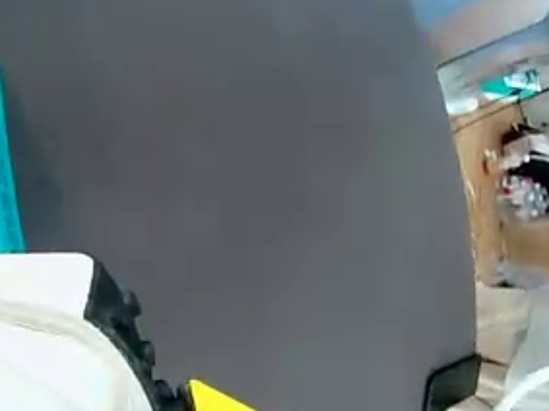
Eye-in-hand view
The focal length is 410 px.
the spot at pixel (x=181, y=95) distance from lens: 17 in
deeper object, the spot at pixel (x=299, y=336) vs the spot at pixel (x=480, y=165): the spot at pixel (x=480, y=165)
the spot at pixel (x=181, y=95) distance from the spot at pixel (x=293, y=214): 7 in
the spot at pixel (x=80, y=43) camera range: 15 in
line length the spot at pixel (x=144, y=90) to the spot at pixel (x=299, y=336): 13 in
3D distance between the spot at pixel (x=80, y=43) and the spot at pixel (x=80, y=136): 4 in
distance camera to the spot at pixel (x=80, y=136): 14 in
